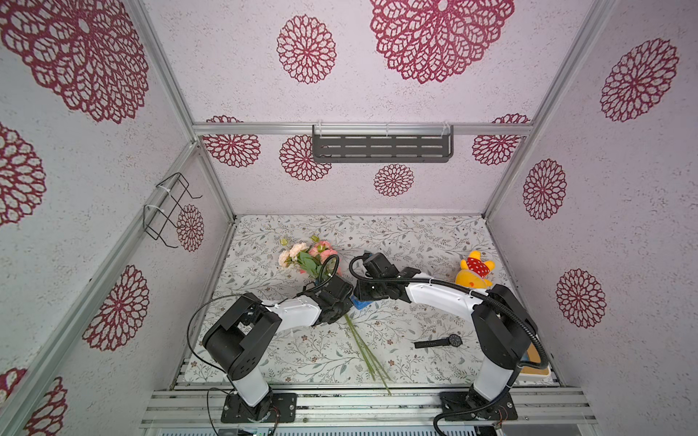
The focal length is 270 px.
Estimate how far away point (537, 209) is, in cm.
97.1
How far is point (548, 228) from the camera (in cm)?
91.7
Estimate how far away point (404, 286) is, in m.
0.637
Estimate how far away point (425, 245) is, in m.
1.137
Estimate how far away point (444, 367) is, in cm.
82.9
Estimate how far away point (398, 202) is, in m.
1.245
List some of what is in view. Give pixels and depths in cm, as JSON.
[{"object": "black wristwatch", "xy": [455, 340], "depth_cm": 87.3}]
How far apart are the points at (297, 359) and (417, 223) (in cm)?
74.8
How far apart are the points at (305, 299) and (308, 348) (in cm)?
28.7
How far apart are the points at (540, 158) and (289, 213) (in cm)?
101.2
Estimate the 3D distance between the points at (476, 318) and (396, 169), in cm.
76.1
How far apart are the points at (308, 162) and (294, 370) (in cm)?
75.1
